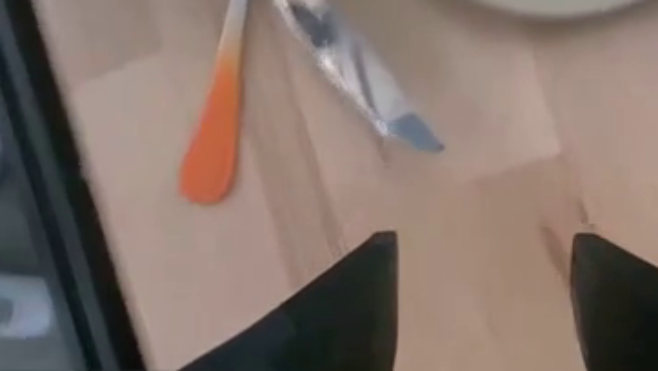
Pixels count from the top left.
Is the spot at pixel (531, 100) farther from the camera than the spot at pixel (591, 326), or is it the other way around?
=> the spot at pixel (531, 100)
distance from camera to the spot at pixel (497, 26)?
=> ~21.9 centimetres
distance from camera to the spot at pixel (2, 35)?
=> ~26.1 centimetres
